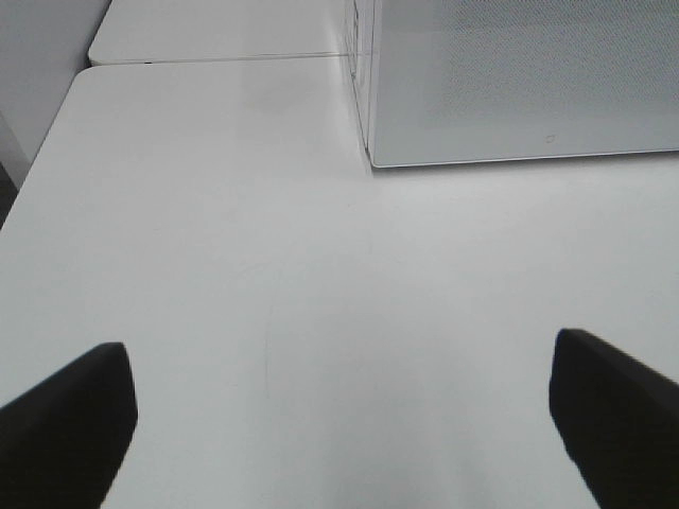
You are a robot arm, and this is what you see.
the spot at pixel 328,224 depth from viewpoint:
481 millimetres.
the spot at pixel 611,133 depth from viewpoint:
507 millimetres.
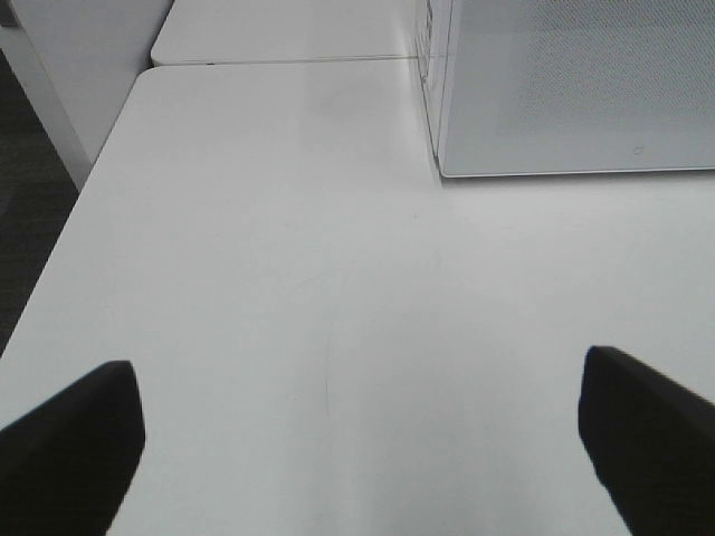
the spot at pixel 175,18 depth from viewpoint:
785 millimetres.
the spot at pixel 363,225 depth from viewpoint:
503 millimetres.
